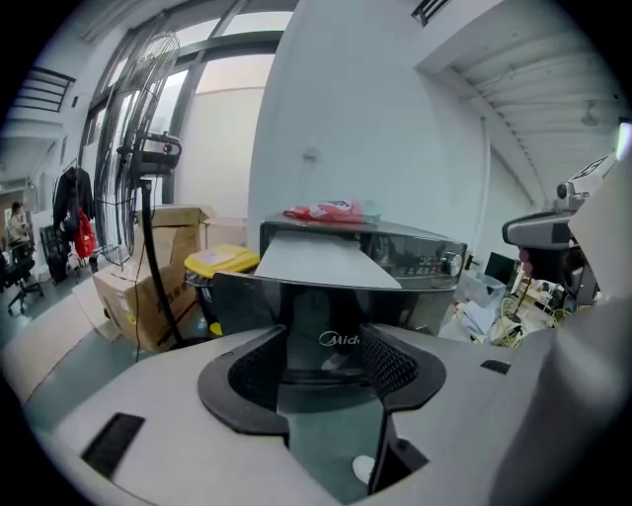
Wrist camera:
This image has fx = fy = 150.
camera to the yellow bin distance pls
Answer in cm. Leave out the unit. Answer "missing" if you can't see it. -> 70.7
